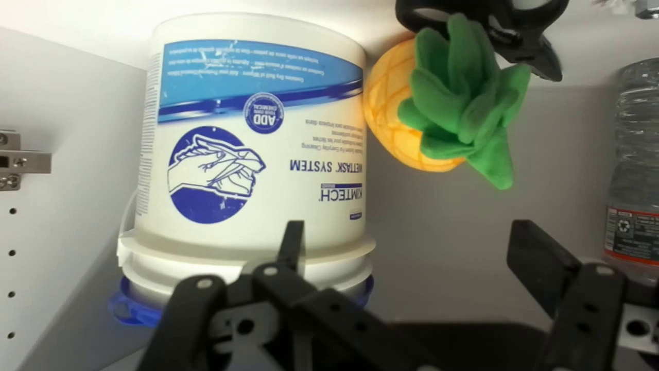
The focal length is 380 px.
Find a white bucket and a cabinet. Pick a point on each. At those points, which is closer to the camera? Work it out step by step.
White bucket: at (267, 149), depth ≈ 21.7 cm
Cabinet: at (66, 103), depth ≈ 30.6 cm
Compare the depths: 21.7 < 30.6
Closer: white bucket
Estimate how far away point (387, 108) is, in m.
0.22
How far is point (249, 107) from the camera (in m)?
0.21
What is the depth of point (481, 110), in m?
0.15
